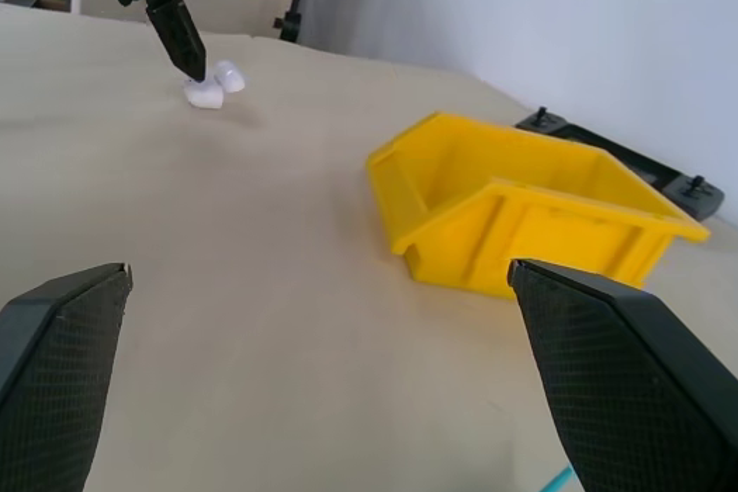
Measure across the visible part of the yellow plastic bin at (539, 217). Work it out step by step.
True size ~ 18.6 cm
Edges: (371, 184), (669, 244)
Size in pixels = sqrt((669 - 371)**2 + (244 - 184)**2) = 304 px
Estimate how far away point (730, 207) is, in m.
0.610
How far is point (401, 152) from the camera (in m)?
0.400
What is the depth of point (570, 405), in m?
0.083
